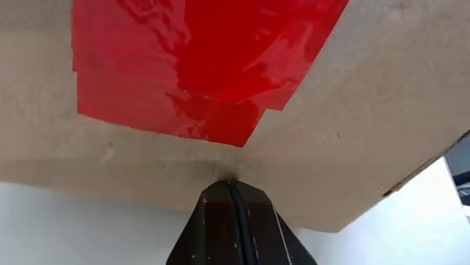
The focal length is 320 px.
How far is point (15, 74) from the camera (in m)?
0.062
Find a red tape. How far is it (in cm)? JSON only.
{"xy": [205, 47], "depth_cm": 5.7}
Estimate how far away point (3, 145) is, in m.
0.078
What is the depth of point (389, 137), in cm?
7.5
